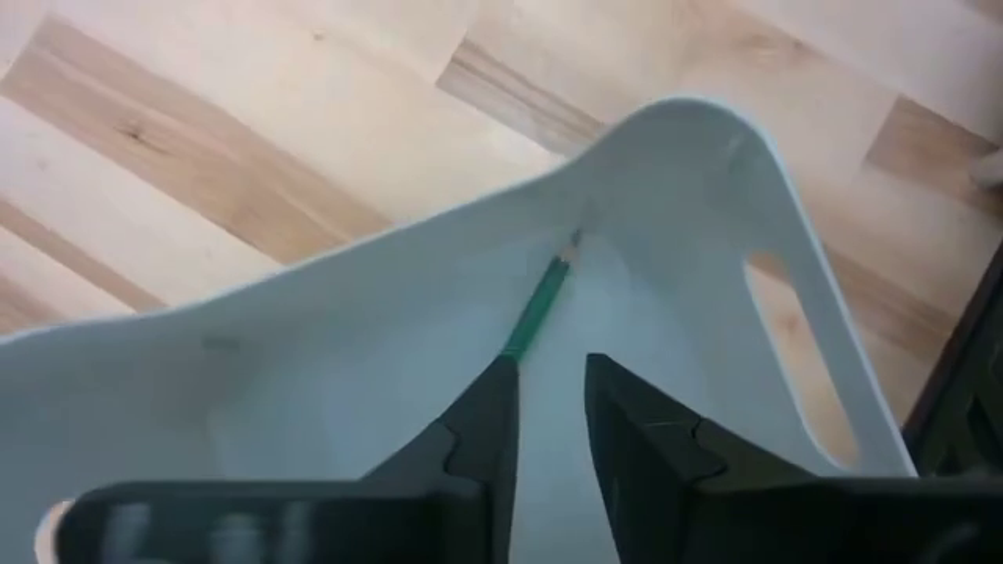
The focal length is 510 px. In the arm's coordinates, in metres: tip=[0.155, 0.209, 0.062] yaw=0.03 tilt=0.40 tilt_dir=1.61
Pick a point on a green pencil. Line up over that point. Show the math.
Green pencil: pixel (538, 306)
Going straight down, the gripper lands at: (532, 342)
Error right in the picture ≈ 0.002 m
Error up in the picture ≈ 0.013 m
Picture right, in the arm's axes = (cos(yaw), sin(yaw)) = (cos(0.03), sin(0.03)) = (1.000, 0.030)
Picture up, in the arm's axes = (-sin(yaw), cos(yaw)) = (-0.030, 1.000)
Move = error right × picture right + error up × picture up = 0.002 × (1.000, 0.030) + 0.013 × (-0.030, 1.000) = (0.002, 0.013) m
Goal = tip + move = (0.155, 0.209) + (0.002, 0.013) = (0.157, 0.222) m
Distance to move = √(0.002² + 0.013²) = 0.013 m
Already lined up (within 0.02 m)? 0.013 < 0.02, so yes
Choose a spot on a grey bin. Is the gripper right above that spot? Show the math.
Grey bin: pixel (314, 337)
Going straight down, the gripper lands at: (532, 342)
Error right in the picture ≈ -0.081 m
Error up in the picture ≈ 0.000 m
Picture right, in the arm's axes = (cos(yaw), sin(yaw)) = (cos(0.03), sin(0.03)) = (1.000, 0.030)
Picture up, in the arm's axes = (-sin(yaw), cos(yaw)) = (-0.030, 1.000)
Move = error right × picture right + error up × picture up = -0.081 × (1.000, 0.030) + 0.000 × (-0.030, 1.000) = (-0.081, -0.002) m
Goal = tip + move = (0.155, 0.209) + (-0.081, -0.002) = (0.074, 0.207) m
Distance to move = √((-0.081)² + (-0.002)²) = 0.081 m
Lined up (within 0.02 m)? 0.081 ≥ 0.02, so no
